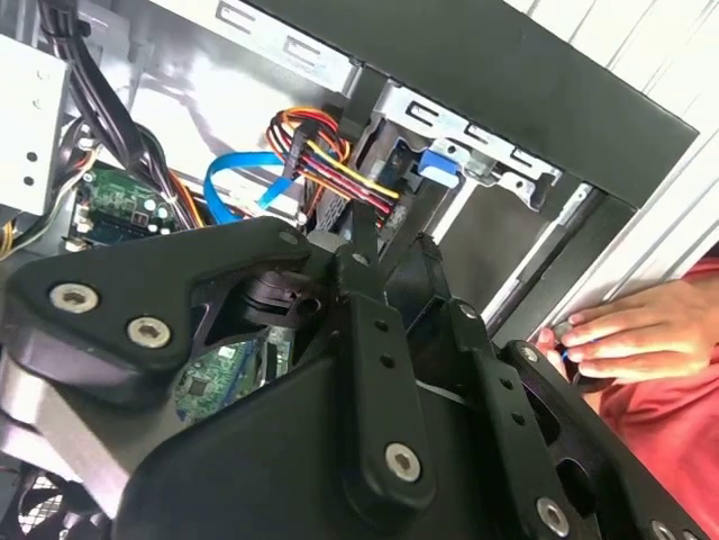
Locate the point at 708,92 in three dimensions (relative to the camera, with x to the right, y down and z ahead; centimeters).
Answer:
(27.5, -13.7, 34.6)

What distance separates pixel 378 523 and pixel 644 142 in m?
0.18

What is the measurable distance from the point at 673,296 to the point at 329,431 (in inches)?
18.99

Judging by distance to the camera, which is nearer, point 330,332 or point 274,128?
point 330,332

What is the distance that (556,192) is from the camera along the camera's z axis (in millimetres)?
185

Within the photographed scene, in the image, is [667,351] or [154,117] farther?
[667,351]

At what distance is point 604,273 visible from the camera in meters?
0.43

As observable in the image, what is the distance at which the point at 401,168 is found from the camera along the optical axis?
193mm

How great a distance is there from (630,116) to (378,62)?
0.10 m

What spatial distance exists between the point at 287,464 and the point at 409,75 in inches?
5.10

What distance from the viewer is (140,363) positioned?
62mm

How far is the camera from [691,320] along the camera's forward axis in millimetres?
418

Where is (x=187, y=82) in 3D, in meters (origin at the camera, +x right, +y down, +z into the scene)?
(-0.115, -0.125, 0.300)

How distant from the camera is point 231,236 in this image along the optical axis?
0.324 ft

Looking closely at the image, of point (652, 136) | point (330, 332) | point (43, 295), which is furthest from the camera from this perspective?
point (652, 136)

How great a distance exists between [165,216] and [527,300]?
0.25 meters

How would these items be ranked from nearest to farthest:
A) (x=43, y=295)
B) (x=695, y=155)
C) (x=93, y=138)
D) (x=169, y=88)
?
(x=43, y=295)
(x=93, y=138)
(x=169, y=88)
(x=695, y=155)

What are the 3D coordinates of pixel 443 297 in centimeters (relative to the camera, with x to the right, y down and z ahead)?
(2.4, 0.8, 12.4)

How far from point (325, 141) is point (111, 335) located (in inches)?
6.47

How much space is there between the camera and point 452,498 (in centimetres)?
6.9

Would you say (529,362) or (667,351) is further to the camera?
(667,351)

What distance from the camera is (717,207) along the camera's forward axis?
40.7 cm

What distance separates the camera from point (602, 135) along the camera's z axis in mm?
167
